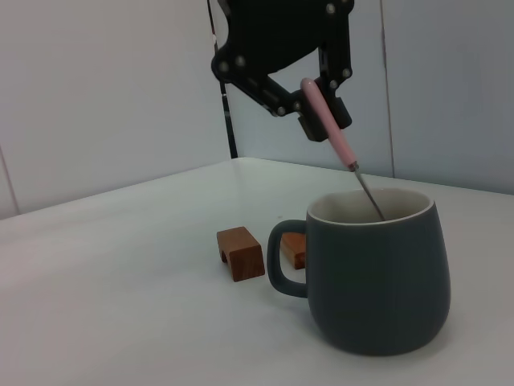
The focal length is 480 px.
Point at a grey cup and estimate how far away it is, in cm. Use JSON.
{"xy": [378, 282], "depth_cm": 28.6}
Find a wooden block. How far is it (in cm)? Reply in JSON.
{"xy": [241, 253], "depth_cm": 42.9}
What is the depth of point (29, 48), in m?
0.77
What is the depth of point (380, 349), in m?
0.30
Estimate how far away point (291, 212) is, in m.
0.61
